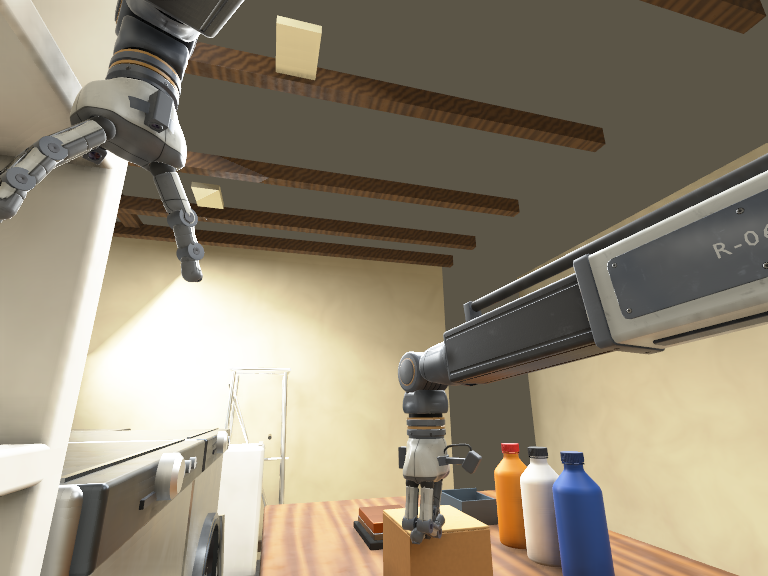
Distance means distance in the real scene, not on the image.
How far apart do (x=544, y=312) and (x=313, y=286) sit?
368.6cm

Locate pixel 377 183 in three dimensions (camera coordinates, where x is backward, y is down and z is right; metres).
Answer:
(-2.786, -0.738, -0.046)

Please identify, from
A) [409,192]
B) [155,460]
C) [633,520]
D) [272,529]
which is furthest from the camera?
[633,520]

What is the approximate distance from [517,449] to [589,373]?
11.069 ft

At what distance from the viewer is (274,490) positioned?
3.378m

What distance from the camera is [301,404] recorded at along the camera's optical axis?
3.635m

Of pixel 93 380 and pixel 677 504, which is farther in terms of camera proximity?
pixel 93 380

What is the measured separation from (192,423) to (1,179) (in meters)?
3.600

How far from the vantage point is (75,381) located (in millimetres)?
409

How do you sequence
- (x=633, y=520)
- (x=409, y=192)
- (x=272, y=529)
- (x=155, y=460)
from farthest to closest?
(x=633, y=520), (x=409, y=192), (x=272, y=529), (x=155, y=460)

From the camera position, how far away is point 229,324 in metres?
3.668

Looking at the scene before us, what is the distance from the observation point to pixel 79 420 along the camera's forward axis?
315.6cm

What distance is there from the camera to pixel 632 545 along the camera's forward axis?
0.828 m

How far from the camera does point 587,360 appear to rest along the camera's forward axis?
12.518ft

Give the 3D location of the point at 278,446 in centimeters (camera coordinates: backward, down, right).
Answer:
(-348.4, 139.9, -93.1)

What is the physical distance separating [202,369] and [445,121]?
288.2 cm

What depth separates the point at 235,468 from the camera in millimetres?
2844

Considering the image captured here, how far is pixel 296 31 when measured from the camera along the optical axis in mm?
1617

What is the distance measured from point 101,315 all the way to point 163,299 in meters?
0.491

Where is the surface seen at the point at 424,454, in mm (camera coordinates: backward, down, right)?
(-561, 237, 58)

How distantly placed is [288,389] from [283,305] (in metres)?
0.800

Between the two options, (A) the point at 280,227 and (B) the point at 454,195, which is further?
(A) the point at 280,227
